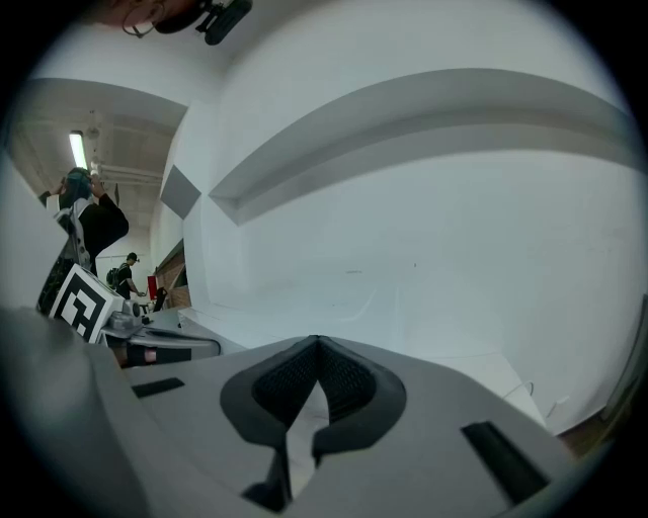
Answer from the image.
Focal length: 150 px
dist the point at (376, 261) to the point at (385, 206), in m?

0.15

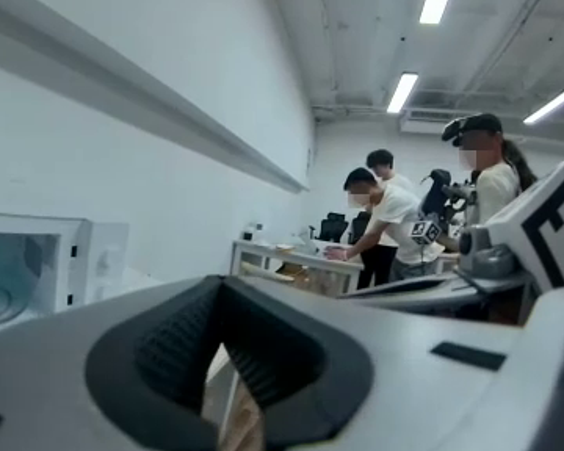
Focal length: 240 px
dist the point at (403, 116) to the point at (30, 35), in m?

4.92

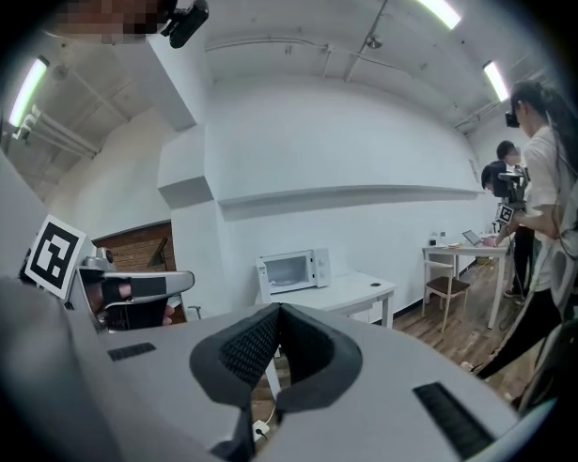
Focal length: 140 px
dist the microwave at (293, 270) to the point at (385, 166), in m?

1.32

